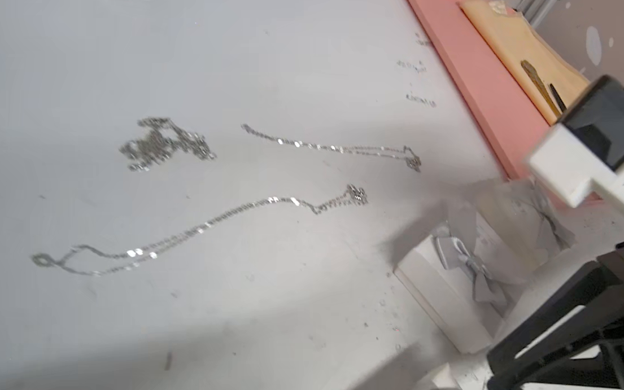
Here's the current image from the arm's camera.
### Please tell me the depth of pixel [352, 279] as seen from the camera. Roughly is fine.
249 millimeters

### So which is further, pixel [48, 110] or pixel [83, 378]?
Pixel [48, 110]

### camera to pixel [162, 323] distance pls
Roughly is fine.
205 millimeters

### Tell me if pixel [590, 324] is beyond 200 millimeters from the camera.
Nope

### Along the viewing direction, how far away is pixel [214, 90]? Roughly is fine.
311 millimeters

